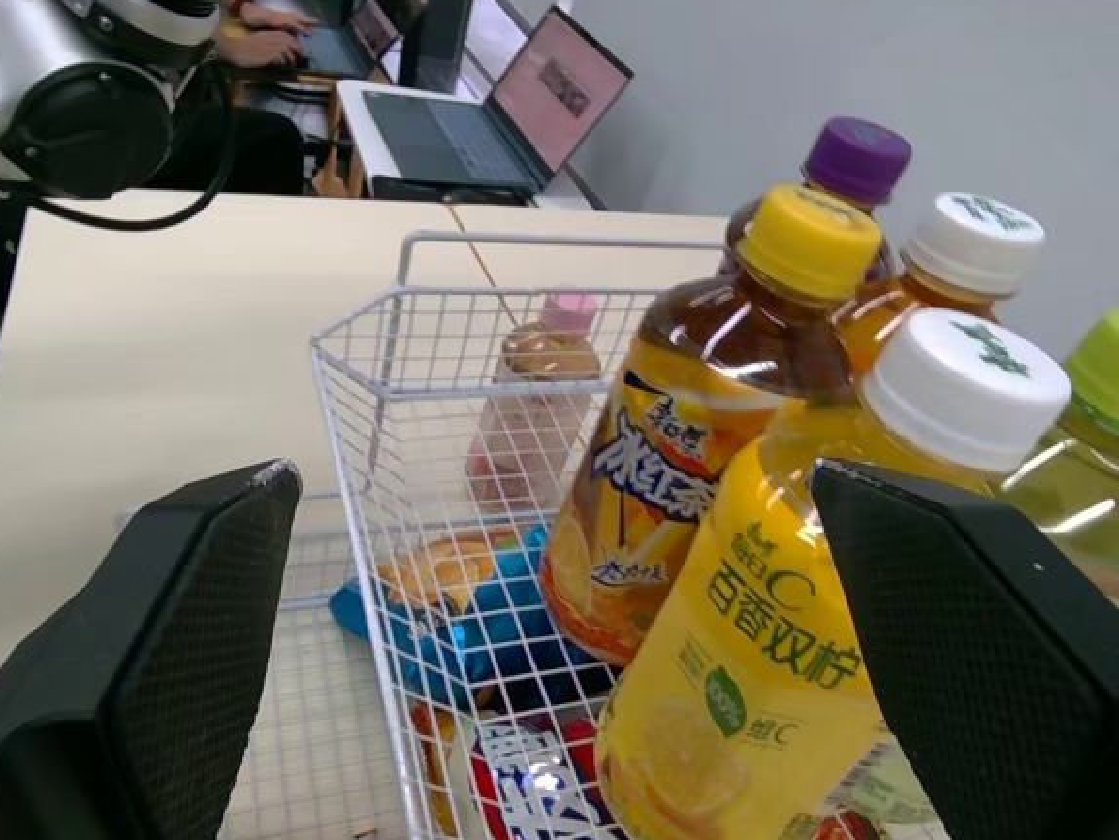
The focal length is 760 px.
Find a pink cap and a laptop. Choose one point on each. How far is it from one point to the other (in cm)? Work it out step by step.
Pink cap: pixel (569, 313), depth ~ 41.1 cm
Laptop: pixel (509, 142), depth ~ 125.8 cm
Difference in the image plane ~ 39.9 cm
Depth difference = 125.8 - 41.1 = 84.7 cm
Distance = sqrt(difference in the image plane**2 + depth difference**2) = sqrt(39.9**2 + 84.7**2) = 93.6 cm
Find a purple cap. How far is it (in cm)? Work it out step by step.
Location: (858, 158)
Edge pixels: (817, 139), (898, 180)
Apparent size = sqrt((898 - 817)**2 + (180 - 139)**2) = 91 px
True size ~ 2.9 cm
Depth = focal length * true size / apparent size = 760 * 2.9 / 91 = 24.2 cm
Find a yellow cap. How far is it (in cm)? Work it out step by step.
Location: (811, 243)
Edge pixels: (756, 212), (864, 270)
Apparent size = sqrt((864 - 756)**2 + (270 - 212)**2) = 123 px
True size ~ 2.9 cm
Depth = focal length * true size / apparent size = 760 * 2.9 / 123 = 17.9 cm
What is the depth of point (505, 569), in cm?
32.8
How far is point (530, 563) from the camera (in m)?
0.330
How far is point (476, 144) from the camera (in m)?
1.240
